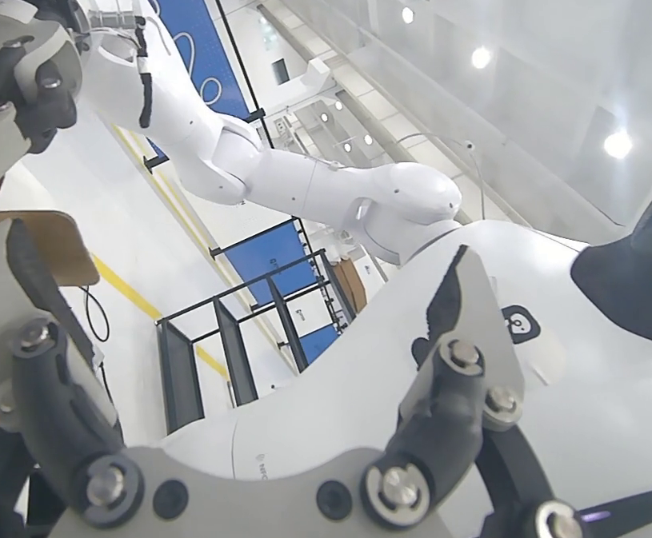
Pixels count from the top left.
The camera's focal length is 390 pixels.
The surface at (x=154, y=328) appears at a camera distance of 84 in.
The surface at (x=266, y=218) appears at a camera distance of 157 in.
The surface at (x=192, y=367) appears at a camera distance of 89 in.
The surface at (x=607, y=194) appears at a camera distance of 160 in.
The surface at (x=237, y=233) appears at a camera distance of 157 in.
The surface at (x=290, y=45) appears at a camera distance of 229 in.
